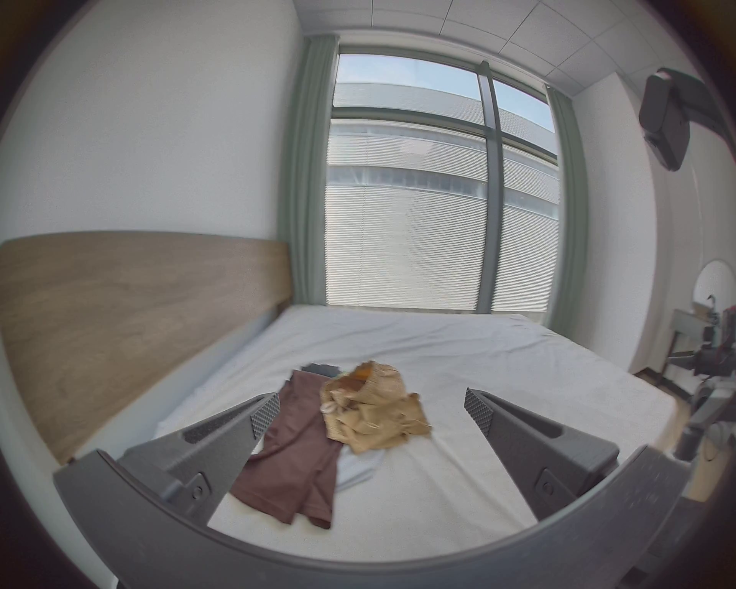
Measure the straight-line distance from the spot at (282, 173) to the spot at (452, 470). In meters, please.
1.759m.
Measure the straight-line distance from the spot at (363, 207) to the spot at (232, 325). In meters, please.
1.235m.
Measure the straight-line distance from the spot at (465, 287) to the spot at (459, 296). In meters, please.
0.096m.
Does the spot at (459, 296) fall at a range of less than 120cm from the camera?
No.
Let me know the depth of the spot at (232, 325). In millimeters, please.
722mm.
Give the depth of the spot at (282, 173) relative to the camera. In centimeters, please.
123.9cm.
